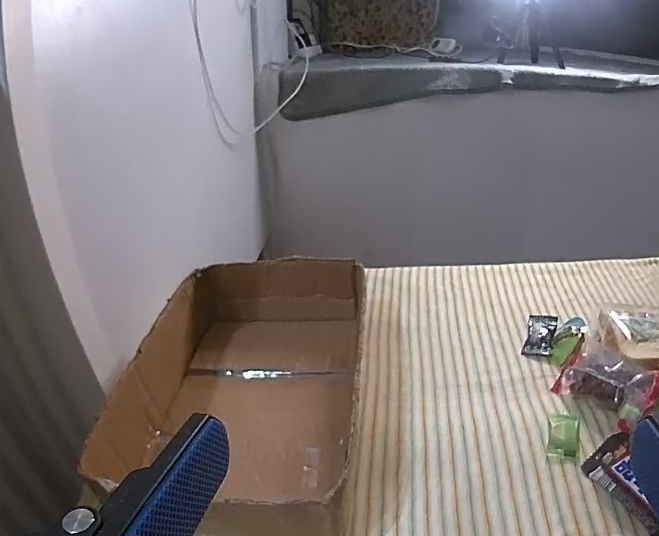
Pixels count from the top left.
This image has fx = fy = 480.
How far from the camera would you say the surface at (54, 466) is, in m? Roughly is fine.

~0.43 m

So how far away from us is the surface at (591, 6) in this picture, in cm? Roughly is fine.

~131 cm

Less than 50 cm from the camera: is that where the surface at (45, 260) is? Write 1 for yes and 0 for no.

1

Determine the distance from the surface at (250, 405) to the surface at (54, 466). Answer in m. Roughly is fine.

~0.27 m

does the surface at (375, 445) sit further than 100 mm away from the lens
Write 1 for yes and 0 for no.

1

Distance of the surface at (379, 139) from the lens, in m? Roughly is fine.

~0.89 m

